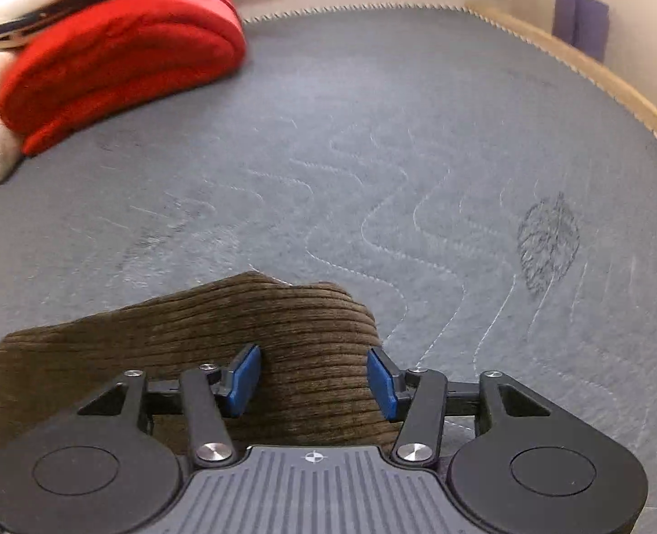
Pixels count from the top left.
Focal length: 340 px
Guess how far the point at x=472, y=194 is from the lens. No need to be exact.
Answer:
0.34 meters
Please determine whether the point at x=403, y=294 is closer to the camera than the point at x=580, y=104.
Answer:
yes
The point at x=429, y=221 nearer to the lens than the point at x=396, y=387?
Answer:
no
